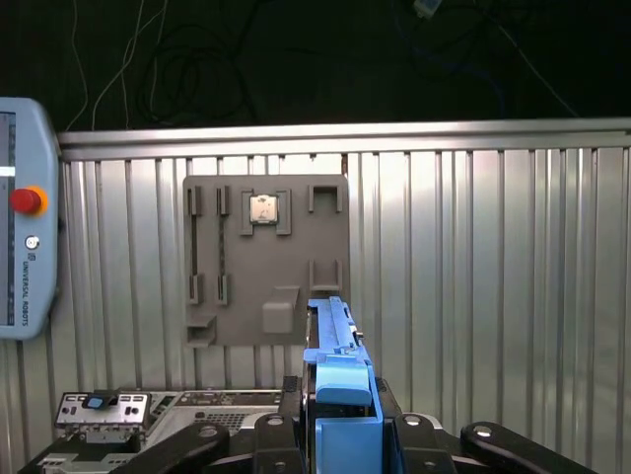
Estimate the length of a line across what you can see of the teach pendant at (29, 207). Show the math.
Real size ≈ 29.3 cm
Opposite edges: (29, 99), (29, 338)
Size in the image = 338 - 99 = 239 px
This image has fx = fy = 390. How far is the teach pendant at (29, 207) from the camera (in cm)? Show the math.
Distance = focal length · real size / size in the image = 390 · 29.3 / 239 = 47.8 cm
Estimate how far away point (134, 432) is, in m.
0.390
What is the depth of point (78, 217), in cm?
50.6
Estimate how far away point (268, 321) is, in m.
0.361
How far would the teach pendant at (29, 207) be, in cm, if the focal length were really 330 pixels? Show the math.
Distance = focal length · real size / size in the image = 330 · 29.3 / 239 = 40.5 cm
